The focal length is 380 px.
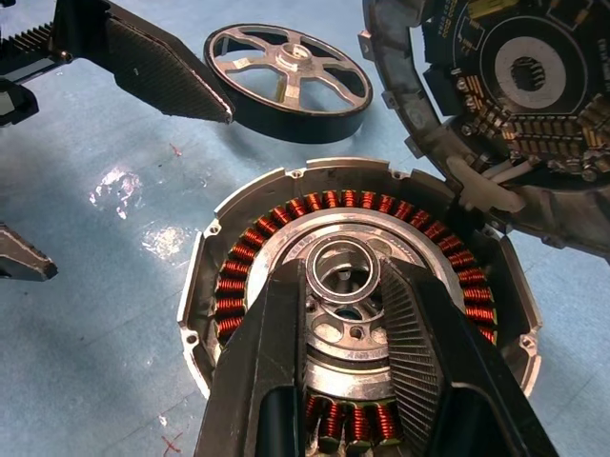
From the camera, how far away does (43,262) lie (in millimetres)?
91

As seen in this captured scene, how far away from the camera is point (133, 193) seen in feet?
0.57

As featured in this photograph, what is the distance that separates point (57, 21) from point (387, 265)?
0.503 feet

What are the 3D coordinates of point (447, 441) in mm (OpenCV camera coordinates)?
(26, 37, 64)

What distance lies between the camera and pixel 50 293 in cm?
14.3

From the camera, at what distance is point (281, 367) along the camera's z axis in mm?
63

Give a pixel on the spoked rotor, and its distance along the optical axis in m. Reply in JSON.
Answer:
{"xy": [288, 80], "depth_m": 0.182}

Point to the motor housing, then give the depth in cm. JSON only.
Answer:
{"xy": [239, 276], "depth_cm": 11.5}

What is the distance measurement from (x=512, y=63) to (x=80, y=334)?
15.4 centimetres

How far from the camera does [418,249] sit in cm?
11.8

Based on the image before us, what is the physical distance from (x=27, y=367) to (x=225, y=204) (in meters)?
0.09

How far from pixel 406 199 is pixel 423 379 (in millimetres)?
77

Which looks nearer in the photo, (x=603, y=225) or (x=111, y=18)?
(x=603, y=225)

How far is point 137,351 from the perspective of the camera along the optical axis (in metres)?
0.13

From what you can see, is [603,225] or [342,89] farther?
[342,89]

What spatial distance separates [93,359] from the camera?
0.13 meters

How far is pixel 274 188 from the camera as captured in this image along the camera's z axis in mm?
131

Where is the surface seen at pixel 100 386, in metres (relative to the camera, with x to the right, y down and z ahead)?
(-0.065, 0.052, 0.122)

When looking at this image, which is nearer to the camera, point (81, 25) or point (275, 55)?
point (81, 25)
